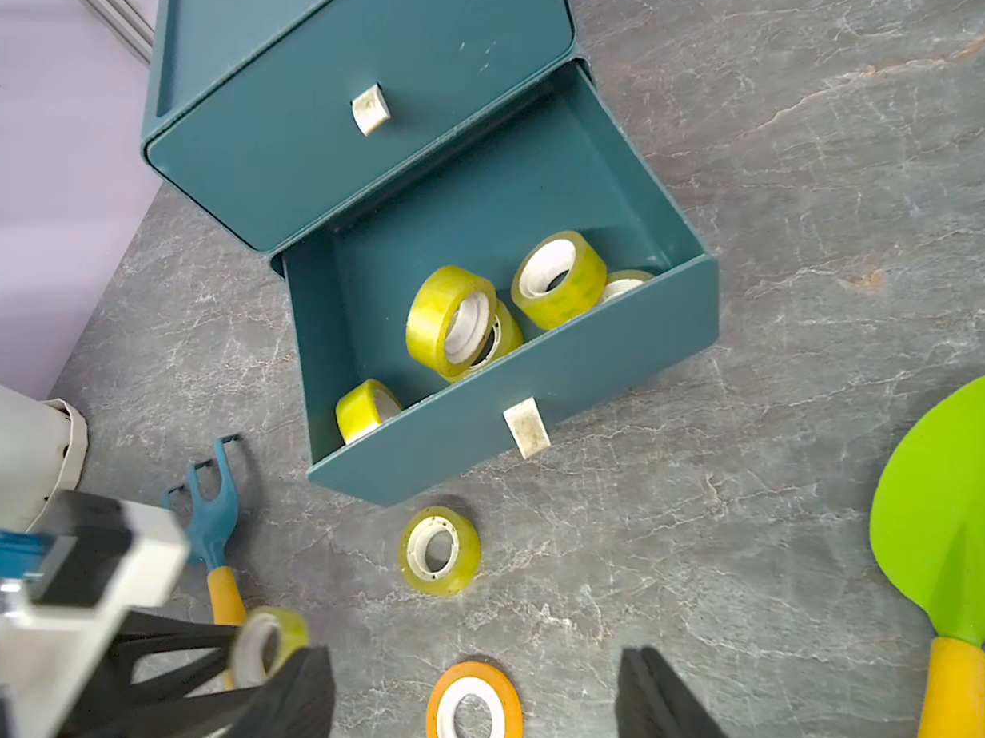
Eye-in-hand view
### From the camera's perspective on the wrist, up or down to point at the drawer at pixel (451, 25)?
up

### I need to line up with the drawer at pixel (451, 25). How far sideways? Roughly is fine.
left 1 cm

### If the gripper moves 9.4 cm in the direction it points, is it still short of the green trowel at pixel (979, 518), or not? Write 1 for yes and 0 for no.
1

### what sideways move puts the gripper in line with the green trowel at pixel (979, 518)? Roughly is fine.
right 22 cm

### Would the drawer at pixel (451, 25) remain out ahead of the end effector after it moves 9 cm forward? Write 1 for yes and 0 for no.
1

